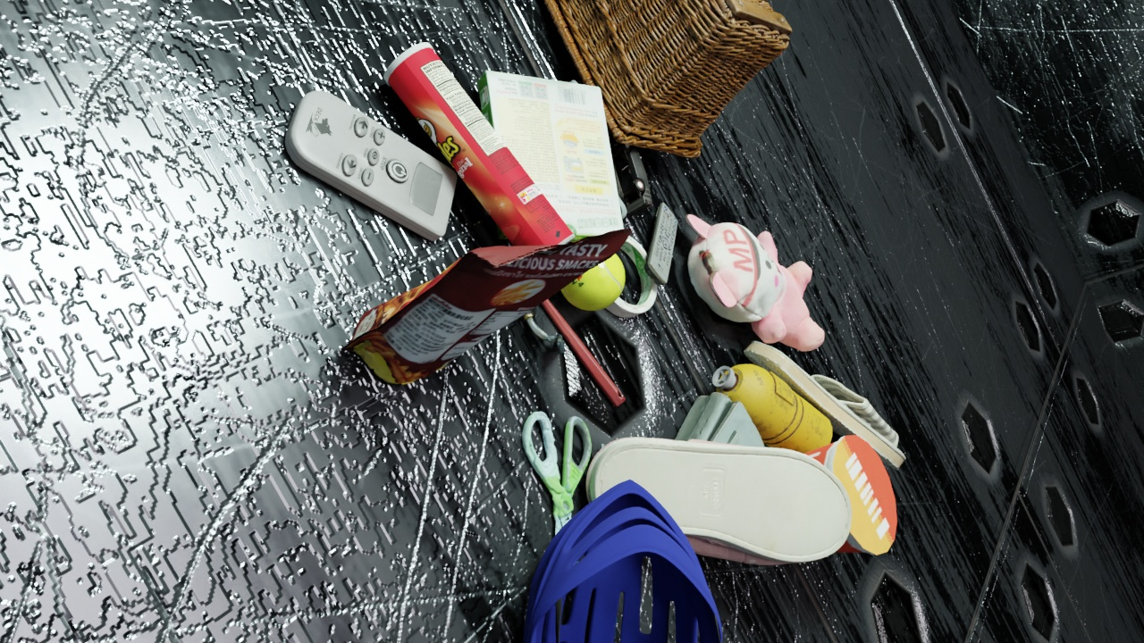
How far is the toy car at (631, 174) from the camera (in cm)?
91.9
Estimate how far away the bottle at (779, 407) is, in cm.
94.0
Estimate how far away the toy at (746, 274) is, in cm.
98.9
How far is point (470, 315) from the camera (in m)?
0.562
